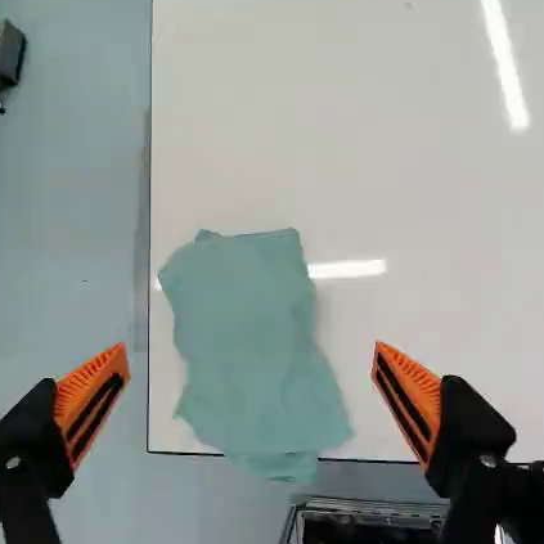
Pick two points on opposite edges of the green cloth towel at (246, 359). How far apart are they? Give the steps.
True size ≈ 24.8 cm
Edges: (214, 234), (278, 479)
Size in the image = √((278 - 214)² + (479 - 234)²) = 253 px
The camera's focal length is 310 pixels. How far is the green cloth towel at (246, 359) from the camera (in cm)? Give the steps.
Depth = focal length × true size / size in the image = 310 × 24.8 / 253 = 30.4 cm
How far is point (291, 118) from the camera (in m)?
0.369
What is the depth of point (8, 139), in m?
1.746
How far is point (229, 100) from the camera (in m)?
0.400
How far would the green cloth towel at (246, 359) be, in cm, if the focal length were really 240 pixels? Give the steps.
Depth = focal length × true size / size in the image = 240 × 24.8 / 253 = 23.5 cm
